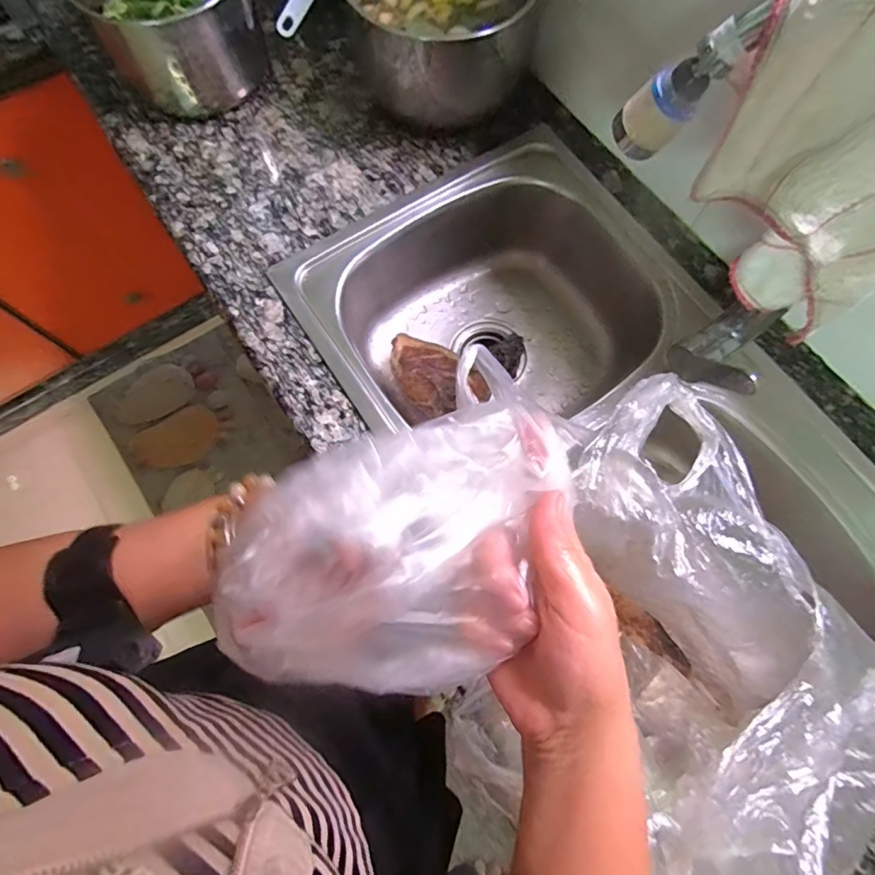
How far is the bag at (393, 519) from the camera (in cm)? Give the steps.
Edges: (213, 604), (531, 604)
Physical span ≈ 14.6 cm
Span in pixels = 531 - 213 = 318 px
Focal length ≈ 490 px
Depth = focal length · physical span / span in pixels = 490 · 14.6 / 318 = 22.5 cm
